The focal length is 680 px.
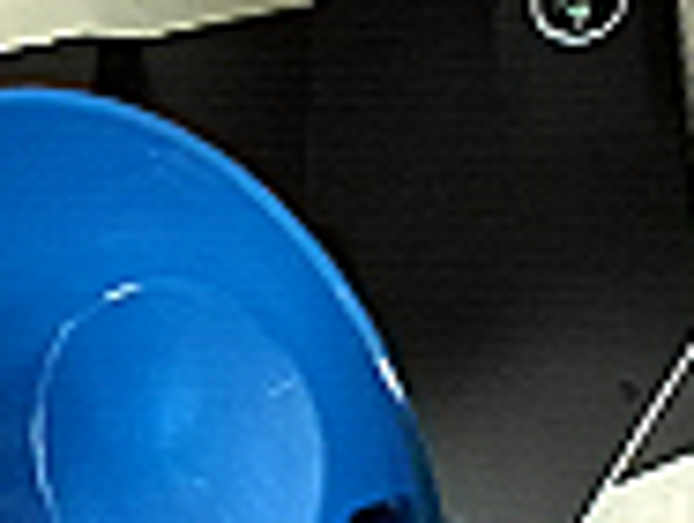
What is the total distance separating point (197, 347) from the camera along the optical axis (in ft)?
0.580

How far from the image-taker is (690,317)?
0.380 m

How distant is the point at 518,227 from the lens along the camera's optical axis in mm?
416

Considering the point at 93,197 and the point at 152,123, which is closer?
the point at 152,123

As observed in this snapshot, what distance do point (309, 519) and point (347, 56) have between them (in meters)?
0.364

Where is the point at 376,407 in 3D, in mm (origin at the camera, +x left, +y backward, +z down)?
(-5, -123, 26)

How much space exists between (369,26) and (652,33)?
177 millimetres

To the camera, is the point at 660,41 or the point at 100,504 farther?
the point at 660,41

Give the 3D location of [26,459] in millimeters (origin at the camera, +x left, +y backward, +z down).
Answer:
(90, -185, 56)

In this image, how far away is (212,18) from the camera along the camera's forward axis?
32.94 inches

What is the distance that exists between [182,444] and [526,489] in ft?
0.886

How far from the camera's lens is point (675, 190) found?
1.289 ft

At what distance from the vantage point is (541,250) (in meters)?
0.410

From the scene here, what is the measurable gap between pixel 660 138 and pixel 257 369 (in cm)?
32.1

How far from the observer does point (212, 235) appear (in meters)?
0.152

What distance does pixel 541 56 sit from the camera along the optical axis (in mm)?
428

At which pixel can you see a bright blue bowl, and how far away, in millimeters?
(48, 377), 189 millimeters

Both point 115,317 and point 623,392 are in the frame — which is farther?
point 623,392
